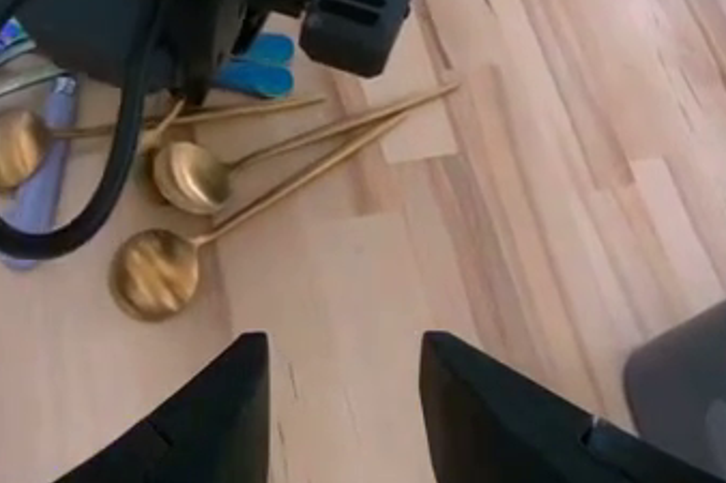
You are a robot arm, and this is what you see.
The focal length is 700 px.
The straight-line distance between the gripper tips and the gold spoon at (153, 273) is 0.21 m.
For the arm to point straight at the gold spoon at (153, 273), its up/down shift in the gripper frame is 0.07 m down.
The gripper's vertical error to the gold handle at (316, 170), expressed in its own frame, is 0.03 m down.
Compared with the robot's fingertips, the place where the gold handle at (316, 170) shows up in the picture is higher.
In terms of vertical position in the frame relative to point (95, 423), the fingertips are further up.
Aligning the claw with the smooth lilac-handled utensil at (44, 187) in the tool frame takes 0.12 m to the left and 0.03 m down.
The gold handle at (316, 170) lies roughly 0.24 m from the fingertips.
